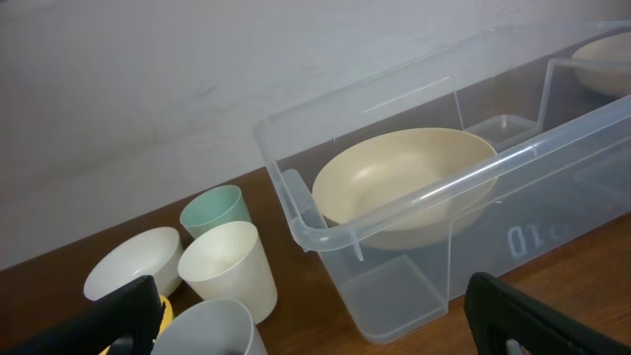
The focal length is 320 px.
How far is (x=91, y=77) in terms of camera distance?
0.505 m

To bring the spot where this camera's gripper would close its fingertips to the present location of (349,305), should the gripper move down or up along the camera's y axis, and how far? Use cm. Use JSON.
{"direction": "down", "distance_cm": 5.9}

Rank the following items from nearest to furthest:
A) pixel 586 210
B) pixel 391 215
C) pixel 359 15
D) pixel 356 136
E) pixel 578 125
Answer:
pixel 391 215 → pixel 578 125 → pixel 586 210 → pixel 356 136 → pixel 359 15

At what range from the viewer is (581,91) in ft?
1.205

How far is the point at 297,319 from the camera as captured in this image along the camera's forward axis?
0.303 meters

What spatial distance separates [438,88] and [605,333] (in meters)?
0.325

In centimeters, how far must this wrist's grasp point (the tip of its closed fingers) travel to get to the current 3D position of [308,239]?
9.5

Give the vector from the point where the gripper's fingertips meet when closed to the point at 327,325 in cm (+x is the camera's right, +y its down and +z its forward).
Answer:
(1.1, 9.9, 19.3)

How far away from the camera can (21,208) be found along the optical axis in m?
0.555

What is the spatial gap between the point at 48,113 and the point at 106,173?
0.124 m

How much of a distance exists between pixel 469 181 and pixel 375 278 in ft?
0.297

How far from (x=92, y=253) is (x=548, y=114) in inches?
28.85

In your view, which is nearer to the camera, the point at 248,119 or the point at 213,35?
the point at 213,35

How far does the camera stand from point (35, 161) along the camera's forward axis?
1.747ft

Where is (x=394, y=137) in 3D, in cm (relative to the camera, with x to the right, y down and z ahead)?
(10.4, -5.5, 42.9)

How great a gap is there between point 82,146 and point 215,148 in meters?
0.218

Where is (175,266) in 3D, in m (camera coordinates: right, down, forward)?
(-0.172, 0.107, 0.386)

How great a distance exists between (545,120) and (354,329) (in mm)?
380

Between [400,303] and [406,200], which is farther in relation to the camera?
[400,303]

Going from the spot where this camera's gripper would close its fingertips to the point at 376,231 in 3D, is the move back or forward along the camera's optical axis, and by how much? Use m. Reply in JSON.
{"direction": "forward", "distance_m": 0.090}

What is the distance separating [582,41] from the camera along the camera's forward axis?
0.355m

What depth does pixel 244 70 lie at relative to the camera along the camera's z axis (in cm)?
55.5

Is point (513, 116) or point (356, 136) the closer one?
point (356, 136)

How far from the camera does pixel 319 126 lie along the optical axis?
0.415 metres

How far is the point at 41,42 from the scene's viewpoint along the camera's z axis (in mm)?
474

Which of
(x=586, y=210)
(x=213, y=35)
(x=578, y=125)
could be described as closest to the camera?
(x=578, y=125)

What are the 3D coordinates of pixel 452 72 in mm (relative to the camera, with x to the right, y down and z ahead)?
(187, -146, 440)
